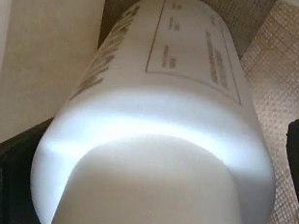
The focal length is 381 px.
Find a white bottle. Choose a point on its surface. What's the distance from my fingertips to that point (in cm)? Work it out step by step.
Where the fingertips would meet: at (185, 118), depth: about 14.9 cm
White bottle: at (168, 137), depth: about 9.7 cm
Forward = object depth - fingertip depth = 9.7 - 14.9 = -5.2 cm
Right of the fingertips: about -0.3 cm
Down from the fingertips: about -0.1 cm
Total distance = sqrt(forward^2 + right^2 + down^2) = sqrt((-5.2)^2 + (-0.3)^2 + (-0.1)^2) = 5.2 cm
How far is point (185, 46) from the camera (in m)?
0.13
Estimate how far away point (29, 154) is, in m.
0.11
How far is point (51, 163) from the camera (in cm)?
10.1
